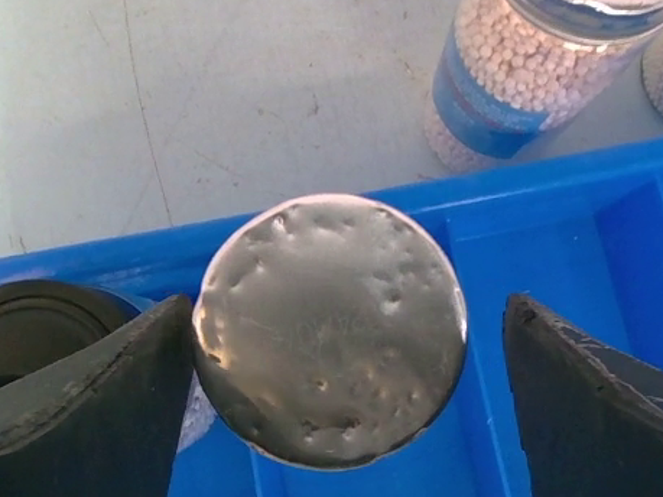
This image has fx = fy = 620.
The TCP must translate sideways to align with the black lid at (7,330), by 9.0 centimetres left.
